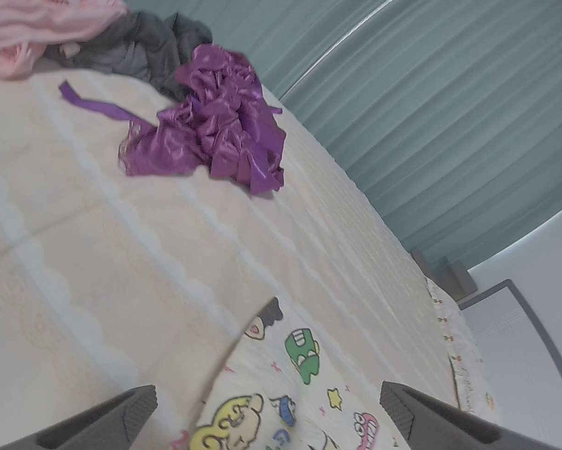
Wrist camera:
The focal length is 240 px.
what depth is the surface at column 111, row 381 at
8.6 cm.
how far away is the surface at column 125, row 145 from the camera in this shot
19.6 cm.
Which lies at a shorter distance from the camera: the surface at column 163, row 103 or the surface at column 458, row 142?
The surface at column 163, row 103.
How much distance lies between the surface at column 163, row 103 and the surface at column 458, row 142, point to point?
151.7 cm.
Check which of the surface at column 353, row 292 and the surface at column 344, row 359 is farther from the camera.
The surface at column 353, row 292.
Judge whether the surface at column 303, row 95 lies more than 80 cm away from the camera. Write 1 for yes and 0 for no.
1
